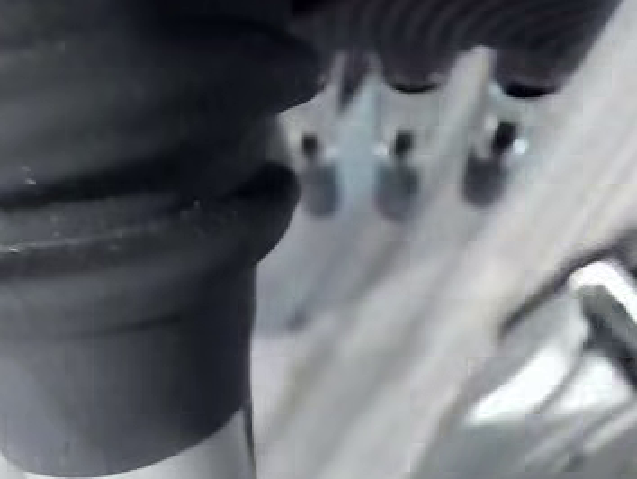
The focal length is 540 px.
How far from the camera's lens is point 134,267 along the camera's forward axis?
0.213 ft

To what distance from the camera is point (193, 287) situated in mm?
68

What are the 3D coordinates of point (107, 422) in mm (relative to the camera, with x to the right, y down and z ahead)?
(-27, 24, 74)

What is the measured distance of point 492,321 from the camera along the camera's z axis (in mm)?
590

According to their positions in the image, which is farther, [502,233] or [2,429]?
[502,233]

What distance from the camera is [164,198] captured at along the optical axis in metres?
0.065

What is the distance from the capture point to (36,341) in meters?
0.068

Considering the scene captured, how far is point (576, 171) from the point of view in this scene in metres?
0.577

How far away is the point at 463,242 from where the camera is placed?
611 mm

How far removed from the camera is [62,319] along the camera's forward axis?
0.218 feet

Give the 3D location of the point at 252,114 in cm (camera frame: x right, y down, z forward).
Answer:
(-0.7, -1.4, 6.4)

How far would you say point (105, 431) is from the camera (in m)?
0.074

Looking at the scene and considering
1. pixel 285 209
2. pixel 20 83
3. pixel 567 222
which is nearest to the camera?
pixel 20 83

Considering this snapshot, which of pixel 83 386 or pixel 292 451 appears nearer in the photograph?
pixel 83 386

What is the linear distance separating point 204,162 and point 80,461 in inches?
1.77

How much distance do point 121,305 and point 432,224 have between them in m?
0.583

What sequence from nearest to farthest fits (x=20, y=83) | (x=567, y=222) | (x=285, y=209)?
(x=20, y=83) → (x=285, y=209) → (x=567, y=222)

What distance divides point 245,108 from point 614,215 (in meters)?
0.594

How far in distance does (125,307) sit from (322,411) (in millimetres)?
626

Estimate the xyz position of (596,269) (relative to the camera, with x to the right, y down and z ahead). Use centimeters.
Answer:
(30.1, 3.1, 55.6)

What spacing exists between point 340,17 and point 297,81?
0.086ft

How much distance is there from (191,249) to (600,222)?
23.27 inches

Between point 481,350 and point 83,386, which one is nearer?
point 83,386
